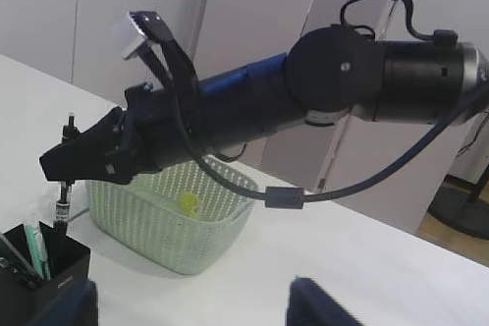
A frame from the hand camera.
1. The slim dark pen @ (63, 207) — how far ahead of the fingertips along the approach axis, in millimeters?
315 mm
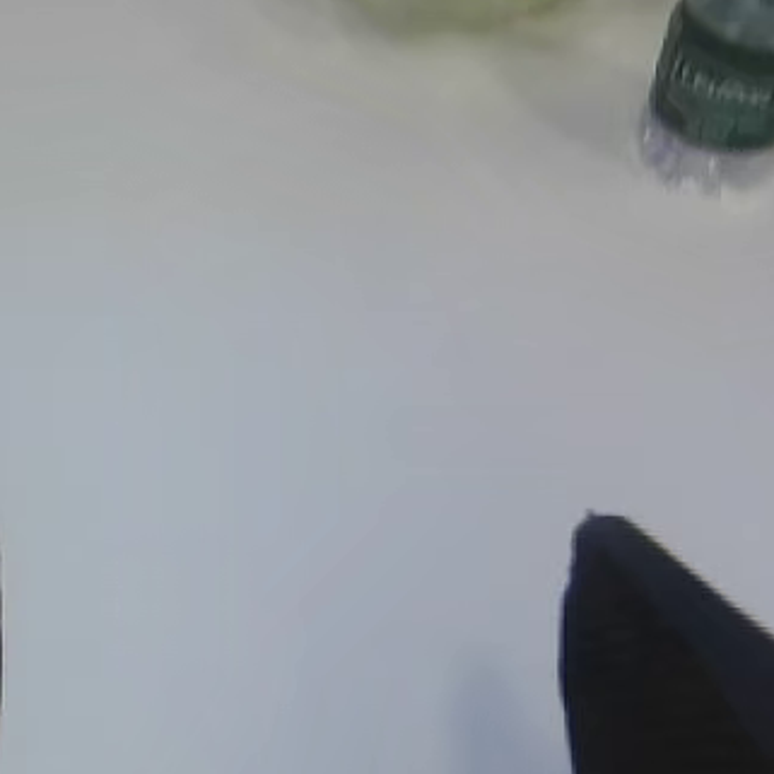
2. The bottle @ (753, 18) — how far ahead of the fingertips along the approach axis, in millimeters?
346 mm
